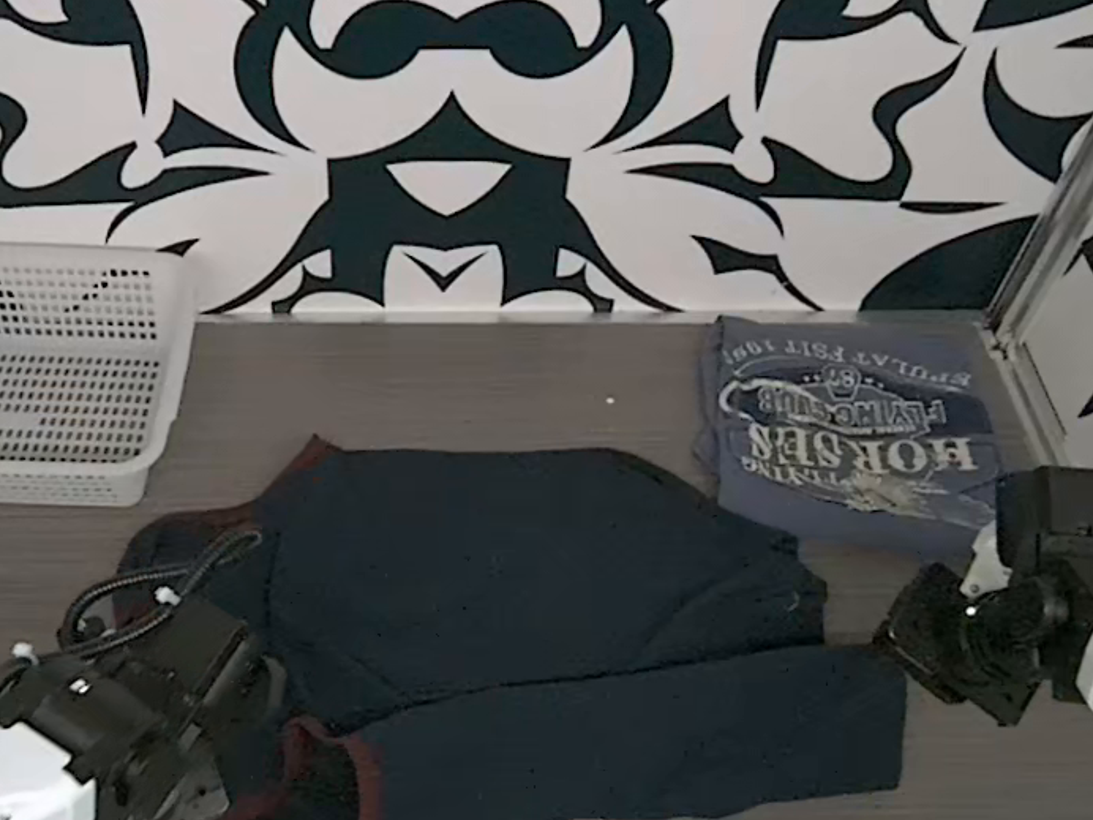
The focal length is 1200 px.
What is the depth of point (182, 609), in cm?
67.8
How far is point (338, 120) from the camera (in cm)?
110.5
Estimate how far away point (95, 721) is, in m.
0.576
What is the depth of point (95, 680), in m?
0.593
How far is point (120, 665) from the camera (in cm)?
65.6
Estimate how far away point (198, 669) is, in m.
0.649
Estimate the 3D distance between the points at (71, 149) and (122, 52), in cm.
12.6
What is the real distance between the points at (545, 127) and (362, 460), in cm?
35.5
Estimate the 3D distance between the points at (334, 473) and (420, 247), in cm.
28.3
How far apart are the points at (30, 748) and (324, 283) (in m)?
0.766
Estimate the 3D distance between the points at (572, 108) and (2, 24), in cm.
50.6
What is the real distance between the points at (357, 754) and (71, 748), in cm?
31.5
